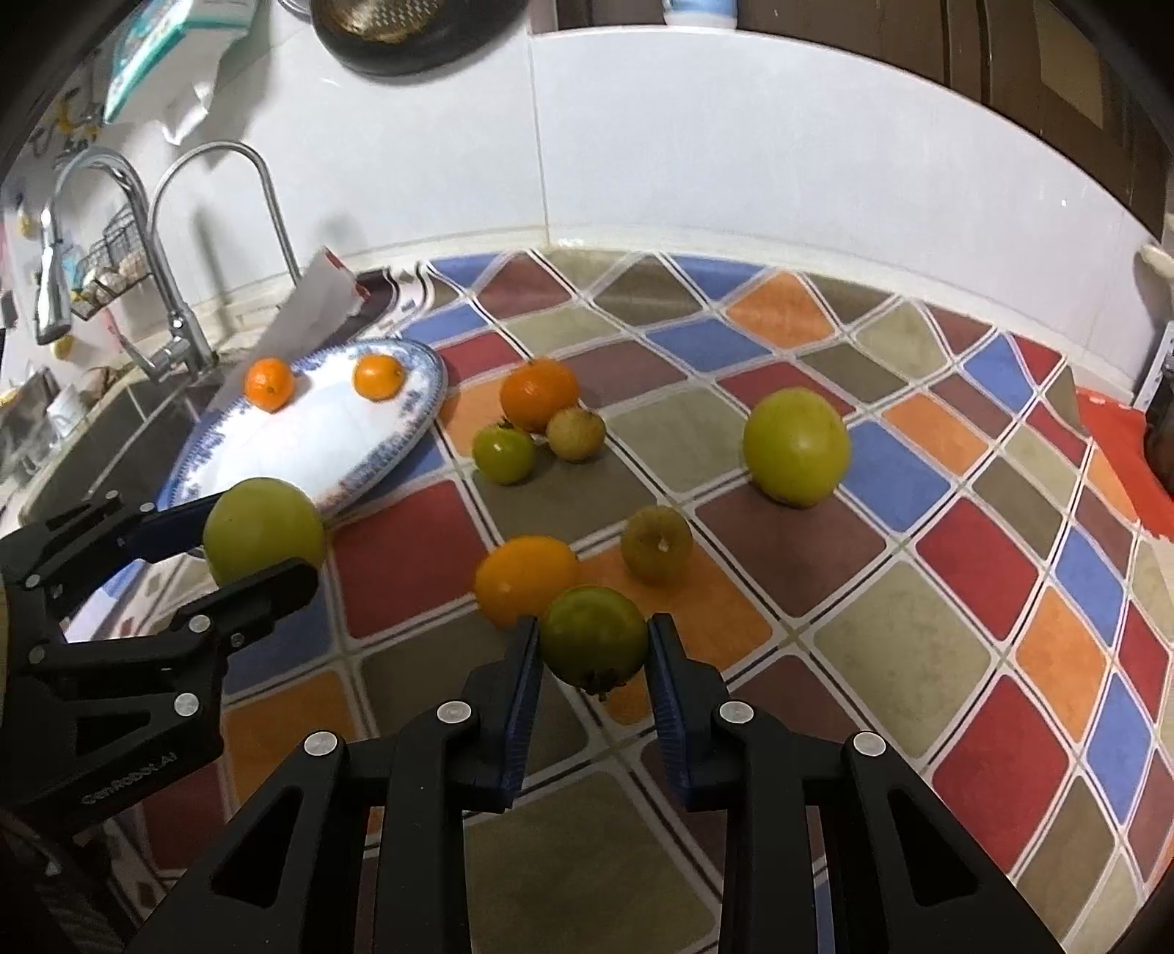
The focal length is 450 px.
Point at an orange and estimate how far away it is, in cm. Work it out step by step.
Position in the image: (523, 574)
Opposite edges: (484, 613), (561, 542)
Size in pixels = √((561 - 484)² + (613 - 542)²) = 105 px
Real size ≈ 3.7 cm
Depth = focal length × real size / size in pixels = 450 × 3.7 / 105 = 15.9 cm
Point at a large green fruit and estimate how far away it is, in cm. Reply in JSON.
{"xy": [797, 448], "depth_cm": 17.1}
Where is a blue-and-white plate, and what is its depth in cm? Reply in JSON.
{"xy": [332, 442], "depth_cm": 24.8}
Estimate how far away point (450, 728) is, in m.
0.069
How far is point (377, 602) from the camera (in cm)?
17.3
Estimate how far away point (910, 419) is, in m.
0.240
